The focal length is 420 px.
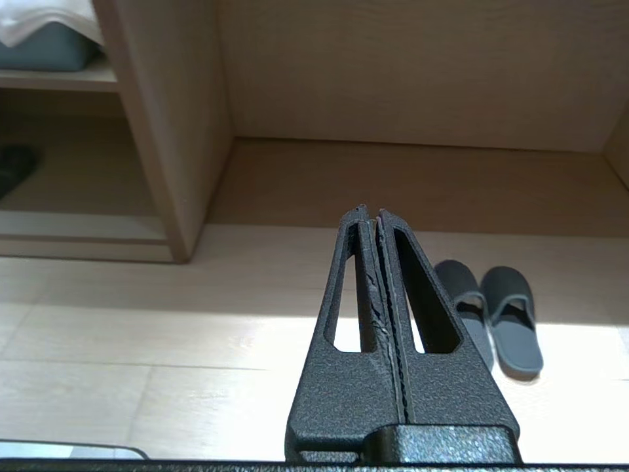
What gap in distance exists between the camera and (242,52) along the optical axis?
3.829ft

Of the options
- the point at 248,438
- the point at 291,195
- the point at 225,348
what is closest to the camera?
the point at 248,438

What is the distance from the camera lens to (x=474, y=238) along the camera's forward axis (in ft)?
3.371

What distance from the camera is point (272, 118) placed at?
129.1 centimetres

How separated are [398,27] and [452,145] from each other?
400 millimetres

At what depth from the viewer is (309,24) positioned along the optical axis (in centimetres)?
110.3

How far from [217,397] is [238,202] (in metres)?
0.526

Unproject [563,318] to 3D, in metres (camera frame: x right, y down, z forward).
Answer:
(0.527, 0.174, 0.862)

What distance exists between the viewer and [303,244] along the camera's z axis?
1.021 m

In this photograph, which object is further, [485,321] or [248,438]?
[485,321]

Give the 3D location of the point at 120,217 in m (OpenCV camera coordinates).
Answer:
(-0.438, -0.043, 0.985)

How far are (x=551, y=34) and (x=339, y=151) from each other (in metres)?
0.648

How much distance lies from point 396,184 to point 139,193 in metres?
0.665

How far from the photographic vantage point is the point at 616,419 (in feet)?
2.329

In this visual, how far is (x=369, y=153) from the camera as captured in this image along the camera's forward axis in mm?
1282

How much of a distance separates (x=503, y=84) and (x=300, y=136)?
611mm

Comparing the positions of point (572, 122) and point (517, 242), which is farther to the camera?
point (572, 122)

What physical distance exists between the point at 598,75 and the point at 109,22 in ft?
3.932

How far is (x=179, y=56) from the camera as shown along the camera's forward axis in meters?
0.855

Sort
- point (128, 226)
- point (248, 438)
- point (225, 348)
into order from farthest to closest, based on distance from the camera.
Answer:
point (128, 226) > point (225, 348) > point (248, 438)

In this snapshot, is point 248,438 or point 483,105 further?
point 483,105

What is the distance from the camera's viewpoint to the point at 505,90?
1175 mm

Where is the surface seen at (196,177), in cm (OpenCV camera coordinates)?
(-27.0, -13.5, 99.7)
